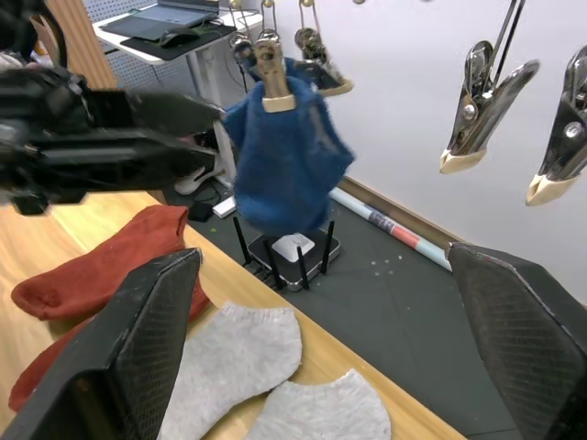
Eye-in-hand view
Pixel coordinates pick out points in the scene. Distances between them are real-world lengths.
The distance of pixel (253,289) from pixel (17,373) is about 214 mm.
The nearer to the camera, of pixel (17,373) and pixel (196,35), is pixel (17,373).
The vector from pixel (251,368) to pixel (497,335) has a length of 246 mm.
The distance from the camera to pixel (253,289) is 354 mm.
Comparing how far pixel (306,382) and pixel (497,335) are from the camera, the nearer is pixel (497,335).
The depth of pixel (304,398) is 273 mm.
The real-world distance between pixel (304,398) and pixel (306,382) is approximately 15 mm.
